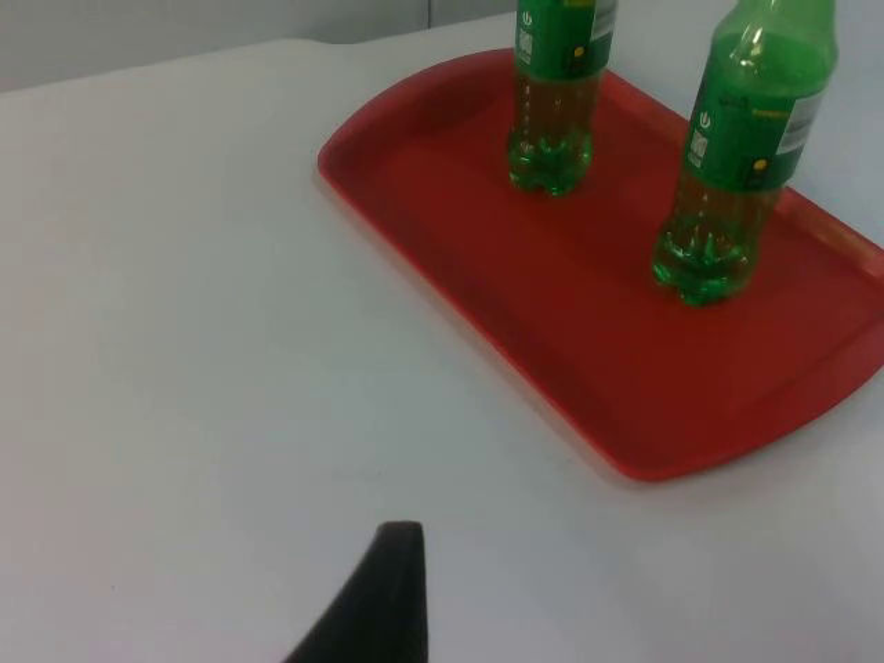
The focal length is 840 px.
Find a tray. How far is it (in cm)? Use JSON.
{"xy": [677, 390], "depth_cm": 49.5}
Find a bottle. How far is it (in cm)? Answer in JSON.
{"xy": [771, 62], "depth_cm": 41.8}
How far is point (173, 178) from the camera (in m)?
0.614
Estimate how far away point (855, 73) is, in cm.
72.3
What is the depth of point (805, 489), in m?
0.455
